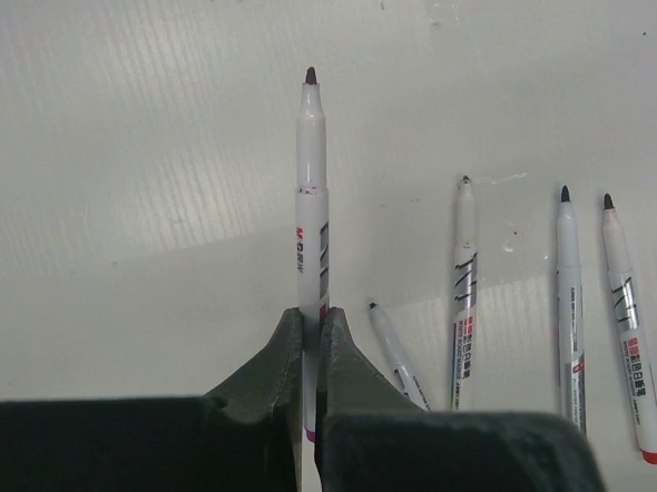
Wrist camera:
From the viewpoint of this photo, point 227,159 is 7.6in away.
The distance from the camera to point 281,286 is 8.0in.
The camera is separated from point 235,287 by 8.0in.
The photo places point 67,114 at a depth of 7.6in.
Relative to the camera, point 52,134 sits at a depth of 7.7in.
